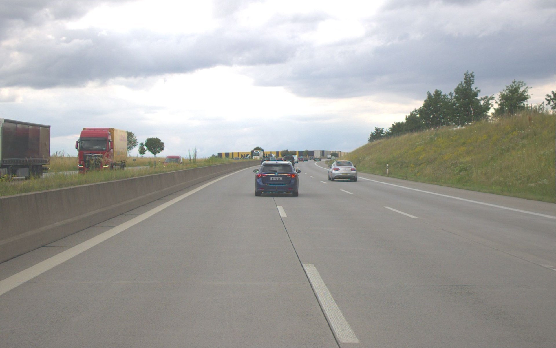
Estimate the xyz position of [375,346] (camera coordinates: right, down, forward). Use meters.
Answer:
(0.82, 1.43, 8.14)

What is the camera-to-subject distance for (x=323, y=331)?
351 inches

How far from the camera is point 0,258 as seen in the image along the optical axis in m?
13.8

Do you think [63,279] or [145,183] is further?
[145,183]

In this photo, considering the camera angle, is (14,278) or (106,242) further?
(106,242)

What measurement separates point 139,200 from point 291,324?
66.4ft

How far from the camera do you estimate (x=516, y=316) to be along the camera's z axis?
9.86m

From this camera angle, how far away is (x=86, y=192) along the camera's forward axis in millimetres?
21098

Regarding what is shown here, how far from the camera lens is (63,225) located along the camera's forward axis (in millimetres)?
18212

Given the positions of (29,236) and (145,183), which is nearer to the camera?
(29,236)

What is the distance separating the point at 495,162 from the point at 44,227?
57.7 metres

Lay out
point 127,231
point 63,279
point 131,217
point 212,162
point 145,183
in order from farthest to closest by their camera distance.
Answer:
point 212,162
point 145,183
point 131,217
point 127,231
point 63,279

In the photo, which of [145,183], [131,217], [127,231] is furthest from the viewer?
[145,183]

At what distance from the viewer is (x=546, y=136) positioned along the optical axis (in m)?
70.5

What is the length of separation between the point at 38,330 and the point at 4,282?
3340mm

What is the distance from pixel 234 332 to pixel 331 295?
8.67 feet

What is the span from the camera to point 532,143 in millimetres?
69856

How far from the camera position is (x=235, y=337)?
27.9 feet

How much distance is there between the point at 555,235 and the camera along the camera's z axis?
67.2 feet

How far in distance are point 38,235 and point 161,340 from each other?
8297 millimetres

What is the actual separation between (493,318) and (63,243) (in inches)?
383

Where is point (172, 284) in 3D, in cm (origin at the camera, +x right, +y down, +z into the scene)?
(-125, 137, 1203)

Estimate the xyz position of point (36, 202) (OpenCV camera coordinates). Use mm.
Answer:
(-3994, 529, 16554)
